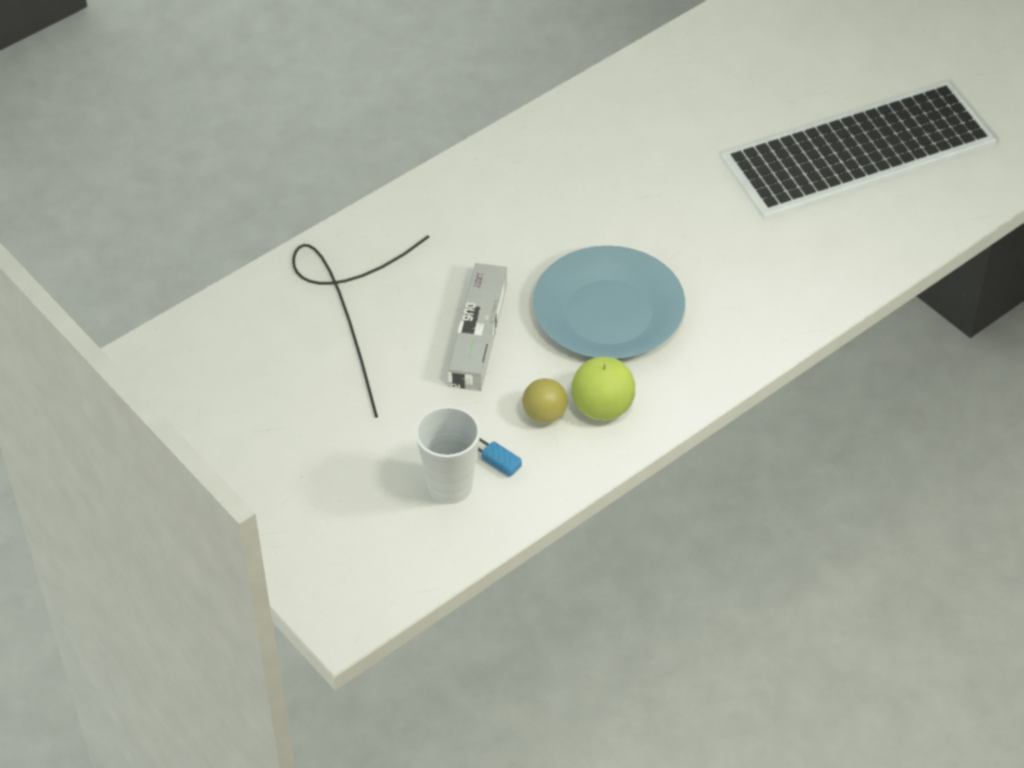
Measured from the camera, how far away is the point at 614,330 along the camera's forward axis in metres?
2.92

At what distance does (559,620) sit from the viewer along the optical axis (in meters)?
3.70

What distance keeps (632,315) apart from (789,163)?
1.132 ft

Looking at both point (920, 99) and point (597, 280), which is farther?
point (920, 99)

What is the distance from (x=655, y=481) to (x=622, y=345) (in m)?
1.00

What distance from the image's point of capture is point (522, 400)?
9.222 feet

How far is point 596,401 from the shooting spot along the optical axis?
2782 mm

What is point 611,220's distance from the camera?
120.23 inches

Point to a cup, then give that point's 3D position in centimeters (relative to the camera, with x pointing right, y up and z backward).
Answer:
(448, 452), at (-7.7, -8.3, -276.0)

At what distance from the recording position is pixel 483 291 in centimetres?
292.5

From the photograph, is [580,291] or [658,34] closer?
[580,291]

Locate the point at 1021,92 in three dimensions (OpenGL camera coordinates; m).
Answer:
(0.718, 0.411, -3.209)

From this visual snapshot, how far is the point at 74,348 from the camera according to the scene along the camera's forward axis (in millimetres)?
2410

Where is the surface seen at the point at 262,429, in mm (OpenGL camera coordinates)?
(-310, -56, -2827)

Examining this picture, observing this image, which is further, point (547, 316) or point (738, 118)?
point (738, 118)

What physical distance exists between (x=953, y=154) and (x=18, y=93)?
212.8 centimetres

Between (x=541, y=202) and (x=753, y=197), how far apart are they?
285mm

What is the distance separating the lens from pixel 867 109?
124.76 inches
